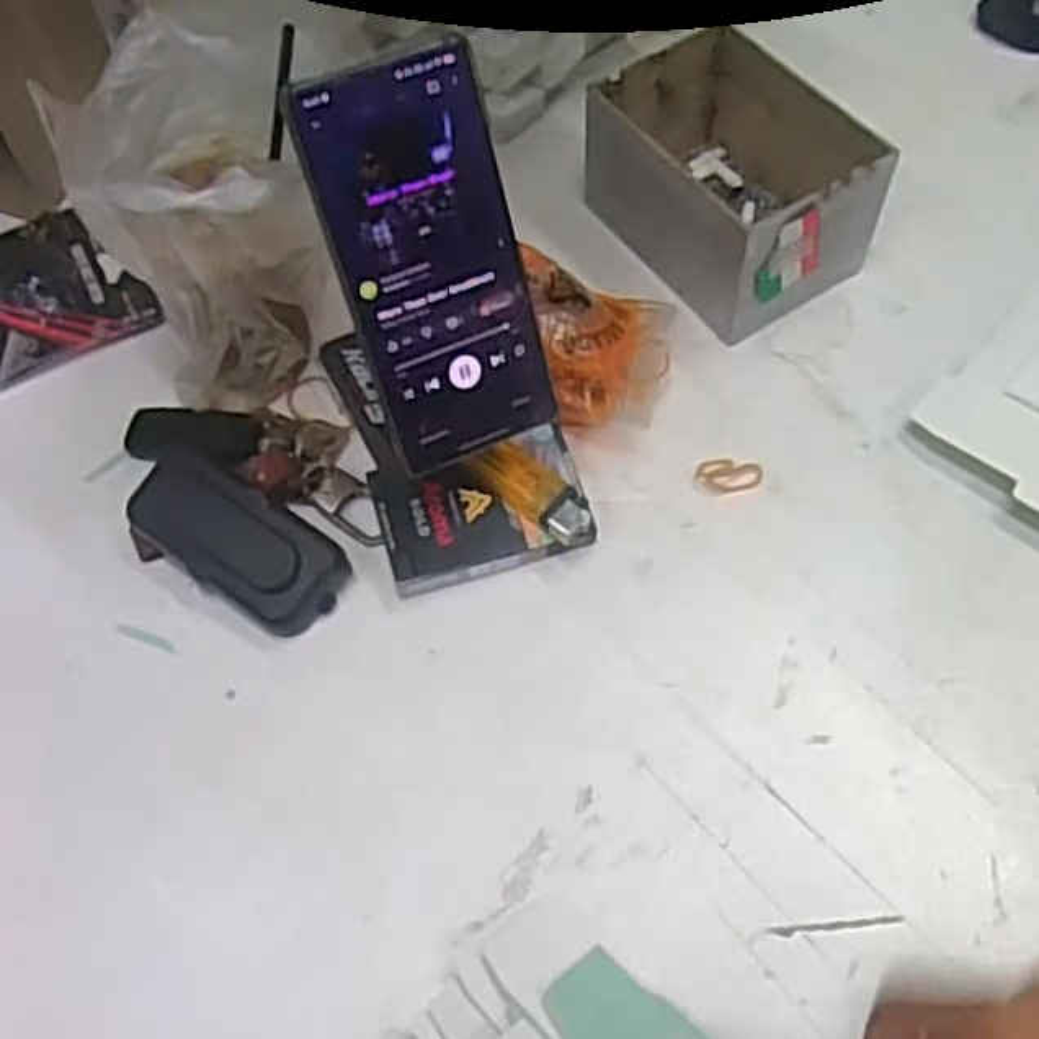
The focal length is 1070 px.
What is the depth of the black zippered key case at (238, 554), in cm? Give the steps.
Edge pixels: (145, 477), (332, 610)
Physical size across the line of sight ≈ 10.8 cm
Apparent size = √((332 - 145)² + (610 - 477)²) = 229 px
Distance = focal length × physical size / apparent size = 1070 × 10.8 / 229 = 50.5 cm
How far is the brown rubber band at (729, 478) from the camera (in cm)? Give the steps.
Edge pixels: (694, 476), (764, 476)
Physical size across the line of sight ≈ 3.4 cm
Apparent size = 764 - 694 = 70 px
Distance = focal length × physical size / apparent size = 1070 × 3.4 / 70 = 52.0 cm
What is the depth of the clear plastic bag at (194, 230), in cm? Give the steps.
Edge pixels: (197, 17), (194, 406)
Physical size across the line of sight ≈ 17.6 cm
Apparent size = √((197 - 194)² + (406 - 17)²) = 389 px
Distance = focal length × physical size / apparent size = 1070 × 17.6 / 389 = 48.4 cm
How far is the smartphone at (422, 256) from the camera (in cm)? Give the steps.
Edge pixels: (364, 63), (478, 449)
Physical size across the line of sight ≈ 16.5 cm
Apparent size = √((478 - 364)² + (449 - 63)²) = 402 px
Distance = focal length × physical size / apparent size = 1070 × 16.5 / 402 = 43.9 cm
